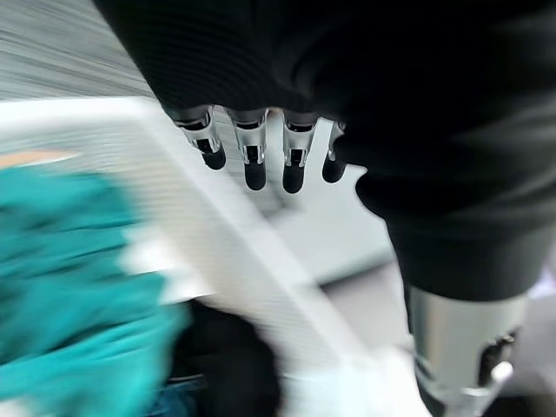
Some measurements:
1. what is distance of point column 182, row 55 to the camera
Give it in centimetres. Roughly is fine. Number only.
6
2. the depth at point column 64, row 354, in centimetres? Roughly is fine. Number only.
20
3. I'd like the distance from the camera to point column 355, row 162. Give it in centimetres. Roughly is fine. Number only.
6
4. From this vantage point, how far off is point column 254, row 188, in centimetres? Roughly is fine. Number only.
19
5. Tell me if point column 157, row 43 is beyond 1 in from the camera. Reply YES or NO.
YES
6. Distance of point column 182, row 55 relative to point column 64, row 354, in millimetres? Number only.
241
